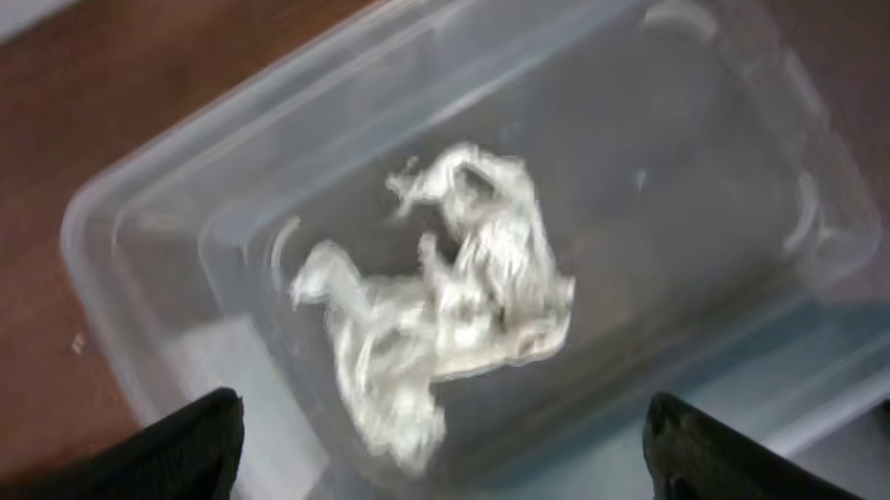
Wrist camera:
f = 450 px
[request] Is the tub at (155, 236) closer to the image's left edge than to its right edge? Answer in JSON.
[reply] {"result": "yes"}
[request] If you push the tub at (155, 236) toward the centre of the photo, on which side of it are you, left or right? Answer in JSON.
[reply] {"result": "left"}
